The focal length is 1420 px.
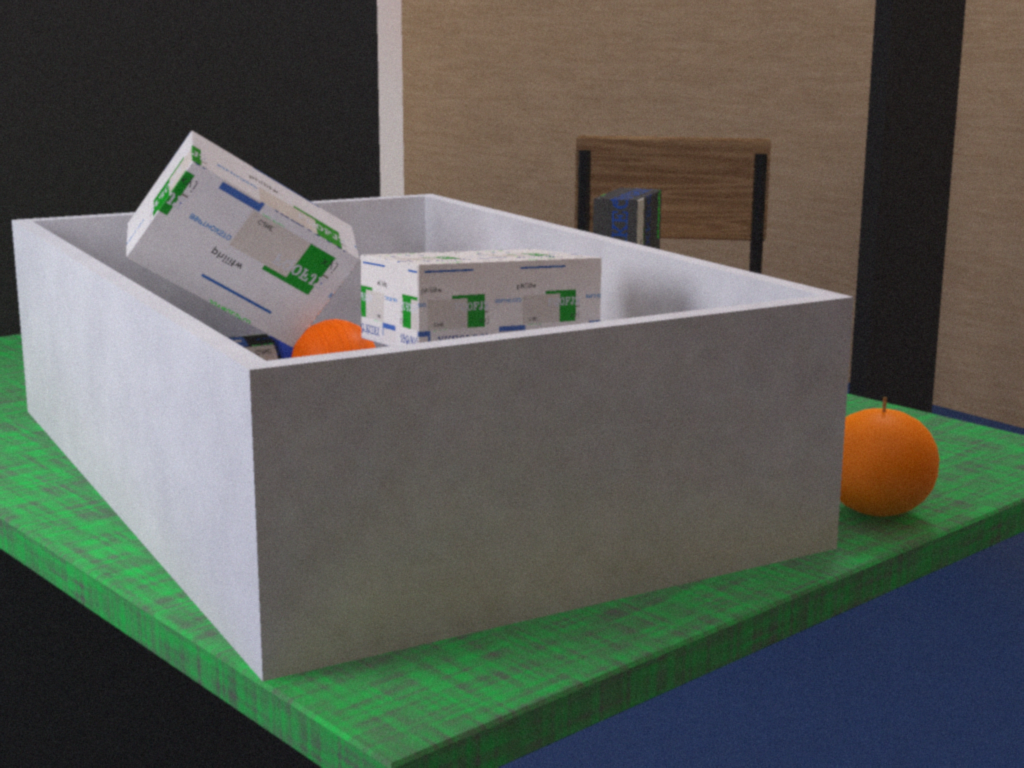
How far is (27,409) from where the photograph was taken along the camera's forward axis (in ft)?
4.136

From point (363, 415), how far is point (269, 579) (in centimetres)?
9.8

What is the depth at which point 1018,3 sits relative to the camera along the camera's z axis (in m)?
3.763

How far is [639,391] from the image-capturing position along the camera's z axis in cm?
83.1

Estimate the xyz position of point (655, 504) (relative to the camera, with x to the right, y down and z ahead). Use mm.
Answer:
(87, 73, 856)

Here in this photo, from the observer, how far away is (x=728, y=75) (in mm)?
4644

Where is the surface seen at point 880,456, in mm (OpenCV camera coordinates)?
(249, 49, 959)

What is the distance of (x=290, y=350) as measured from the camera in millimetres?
1266

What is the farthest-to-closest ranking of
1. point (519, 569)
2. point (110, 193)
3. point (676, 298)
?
point (110, 193), point (676, 298), point (519, 569)

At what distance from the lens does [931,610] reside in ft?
8.948

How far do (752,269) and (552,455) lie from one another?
2360mm

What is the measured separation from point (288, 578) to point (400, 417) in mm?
103

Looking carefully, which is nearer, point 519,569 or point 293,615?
point 293,615

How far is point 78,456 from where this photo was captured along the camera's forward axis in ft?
3.575

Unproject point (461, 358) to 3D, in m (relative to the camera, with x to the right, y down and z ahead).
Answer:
(-0.027, -0.014, 0.766)

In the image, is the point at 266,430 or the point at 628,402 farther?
the point at 628,402

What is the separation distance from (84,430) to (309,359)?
1.304 feet

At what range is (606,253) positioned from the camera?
3.661 ft

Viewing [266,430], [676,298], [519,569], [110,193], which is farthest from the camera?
[110,193]

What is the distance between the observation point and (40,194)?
5.055ft

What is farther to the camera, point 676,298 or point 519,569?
point 676,298

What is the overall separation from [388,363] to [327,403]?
39mm

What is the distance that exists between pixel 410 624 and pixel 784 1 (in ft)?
12.987
